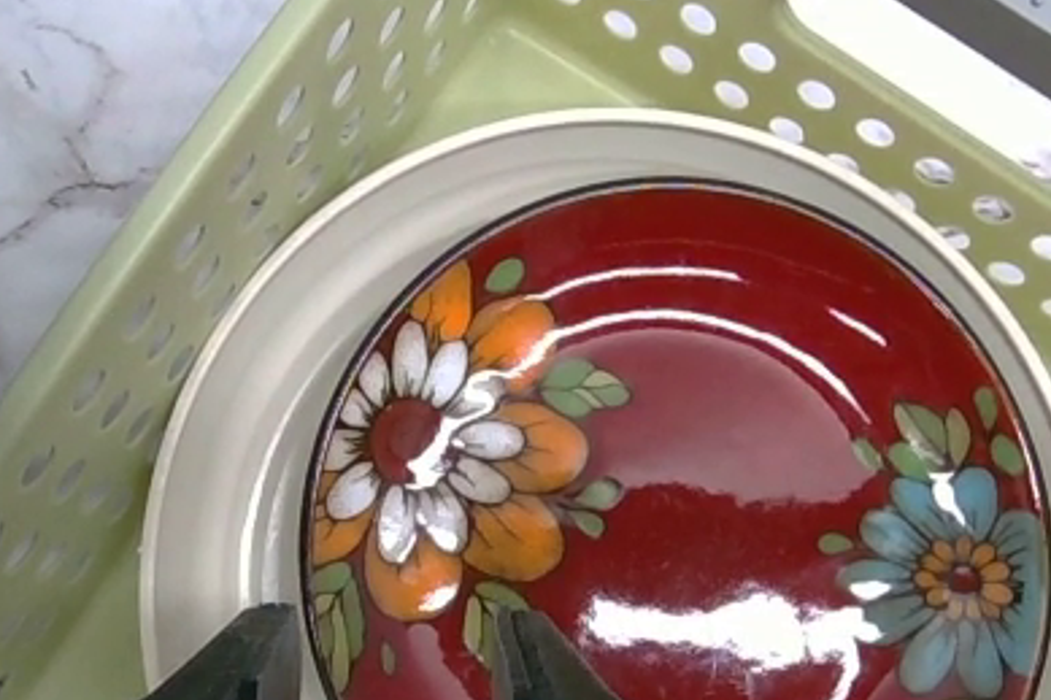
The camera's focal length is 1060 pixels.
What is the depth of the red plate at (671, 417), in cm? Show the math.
Physical span: about 15.7 cm
Edges: (307, 578), (1029, 453)
Span in pixels = sqrt((1029 - 307)^2 + (578 - 453)^2) = 733 px
Distance = focal length * physical span / span in pixels = 1060 * 15.7 / 733 = 22.7 cm
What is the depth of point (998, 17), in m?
0.180
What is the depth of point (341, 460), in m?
0.220
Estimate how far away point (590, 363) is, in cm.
23.4
